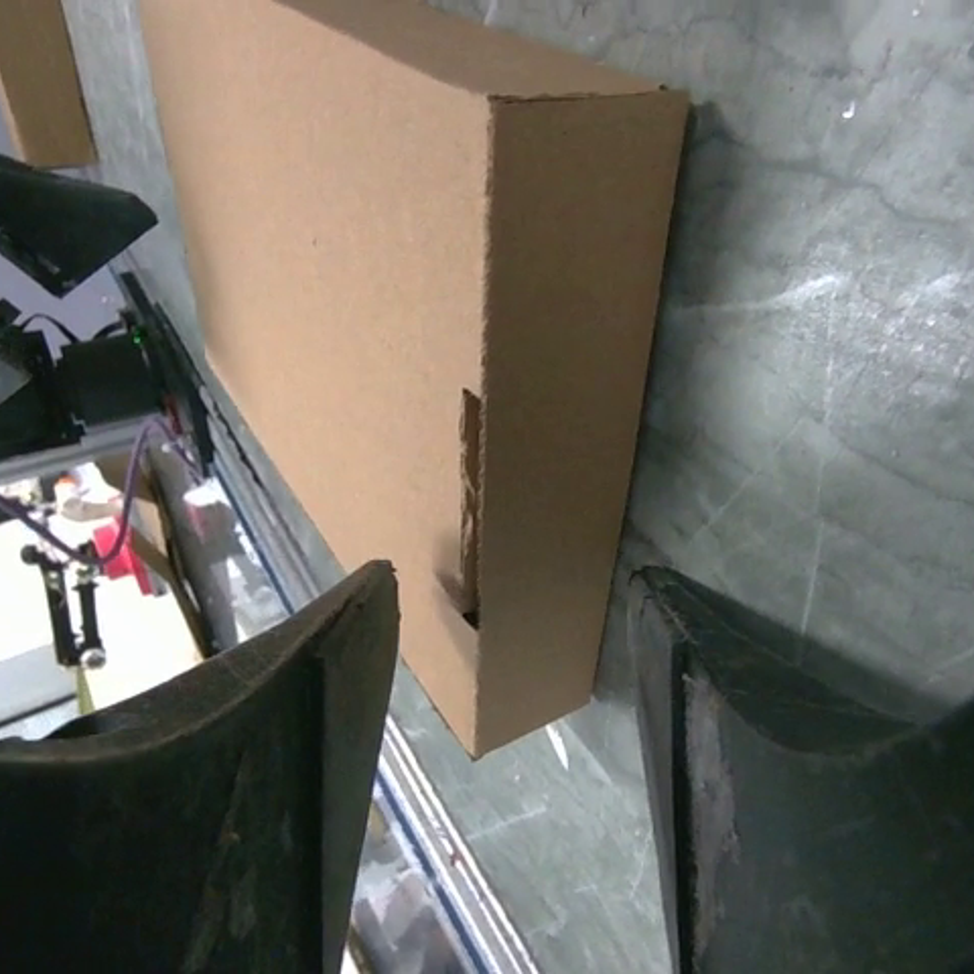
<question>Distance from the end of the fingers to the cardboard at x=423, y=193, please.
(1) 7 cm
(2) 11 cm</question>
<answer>1</answer>
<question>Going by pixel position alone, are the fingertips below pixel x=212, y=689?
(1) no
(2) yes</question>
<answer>1</answer>
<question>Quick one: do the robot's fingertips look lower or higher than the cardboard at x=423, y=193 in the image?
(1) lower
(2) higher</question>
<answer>1</answer>
